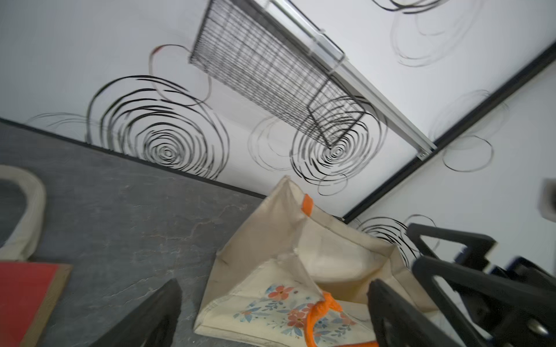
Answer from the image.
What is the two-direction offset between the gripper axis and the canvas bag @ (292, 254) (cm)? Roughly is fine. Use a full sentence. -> Aligning the claw with the canvas bag @ (292, 254) in the end effector's frame takes 2 cm right and 9 cm down.
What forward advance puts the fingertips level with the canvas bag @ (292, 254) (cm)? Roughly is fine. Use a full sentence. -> The canvas bag @ (292, 254) lies ahead of the gripper tips, along the gripper axis, by 10 cm.
